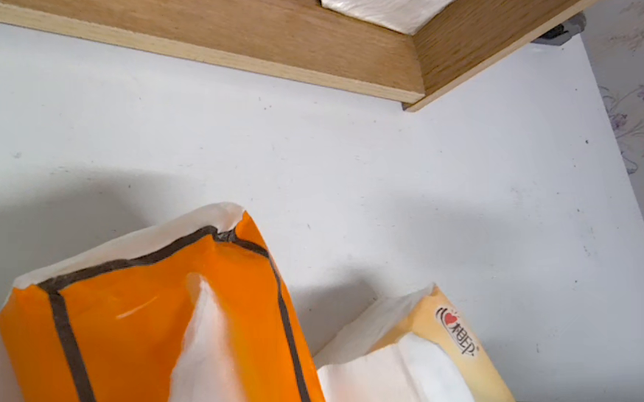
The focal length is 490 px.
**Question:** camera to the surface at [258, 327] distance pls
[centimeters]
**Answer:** Estimated at 15.7 cm.

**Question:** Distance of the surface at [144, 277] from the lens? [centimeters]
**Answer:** Roughly 13.5 cm from the viewpoint.

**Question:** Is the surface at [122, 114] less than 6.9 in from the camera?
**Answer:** No

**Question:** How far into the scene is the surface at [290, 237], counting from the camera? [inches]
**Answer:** Estimated at 11.5 in.

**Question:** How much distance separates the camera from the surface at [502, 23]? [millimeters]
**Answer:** Somewhere near 368 mm.

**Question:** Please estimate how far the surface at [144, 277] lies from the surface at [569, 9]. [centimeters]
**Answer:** Best guess: 30.6 cm.

